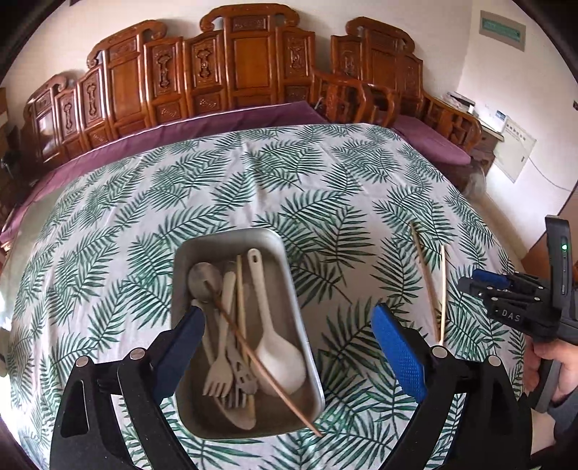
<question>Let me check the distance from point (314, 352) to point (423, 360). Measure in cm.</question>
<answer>They're about 16.8cm apart.</answer>
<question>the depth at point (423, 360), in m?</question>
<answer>Roughly 0.066m.</answer>
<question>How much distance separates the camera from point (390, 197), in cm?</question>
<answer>About 38.5cm from the camera.</answer>
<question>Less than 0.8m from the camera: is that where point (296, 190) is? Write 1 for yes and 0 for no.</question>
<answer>1</answer>
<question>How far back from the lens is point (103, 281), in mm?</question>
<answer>Looks like 247mm.</answer>
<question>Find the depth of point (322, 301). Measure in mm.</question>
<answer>The depth is 256mm.</answer>
